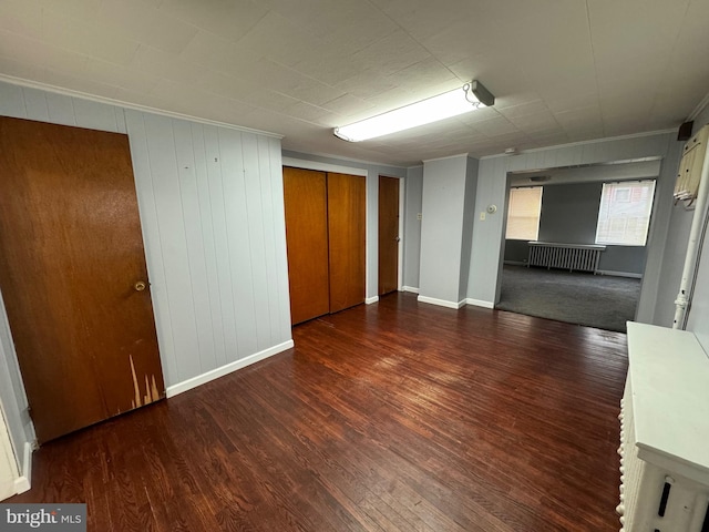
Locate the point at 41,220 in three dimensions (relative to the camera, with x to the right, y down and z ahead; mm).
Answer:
(-1938, -285, 1718)

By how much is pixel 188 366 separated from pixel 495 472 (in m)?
2.45

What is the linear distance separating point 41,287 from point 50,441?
41.7 inches

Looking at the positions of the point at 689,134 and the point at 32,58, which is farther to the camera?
the point at 689,134

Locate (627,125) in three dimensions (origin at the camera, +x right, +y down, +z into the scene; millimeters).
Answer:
(2630, -1350, 2672)

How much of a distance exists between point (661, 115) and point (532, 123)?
3.36ft

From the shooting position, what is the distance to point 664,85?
5.85 feet

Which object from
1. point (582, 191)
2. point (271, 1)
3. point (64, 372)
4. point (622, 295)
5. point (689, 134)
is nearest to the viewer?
point (271, 1)

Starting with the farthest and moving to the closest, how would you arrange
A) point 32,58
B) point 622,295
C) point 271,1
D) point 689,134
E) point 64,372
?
1. point 622,295
2. point 689,134
3. point 64,372
4. point 32,58
5. point 271,1

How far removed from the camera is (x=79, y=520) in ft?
4.53

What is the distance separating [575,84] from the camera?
5.75 ft

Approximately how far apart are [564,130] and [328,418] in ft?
11.4

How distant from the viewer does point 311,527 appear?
4.40ft

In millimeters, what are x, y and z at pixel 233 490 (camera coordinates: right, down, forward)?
(-671, 1241, 1535)

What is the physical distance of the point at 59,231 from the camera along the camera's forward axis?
5.83ft

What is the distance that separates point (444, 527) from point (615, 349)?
3.00 meters

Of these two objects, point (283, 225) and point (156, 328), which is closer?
point (156, 328)

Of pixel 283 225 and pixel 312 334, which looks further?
pixel 312 334

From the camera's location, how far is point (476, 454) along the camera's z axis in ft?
5.72

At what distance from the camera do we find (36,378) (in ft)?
5.87

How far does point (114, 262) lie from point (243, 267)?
964mm

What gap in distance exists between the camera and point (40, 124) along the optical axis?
167cm

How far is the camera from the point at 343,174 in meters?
4.09
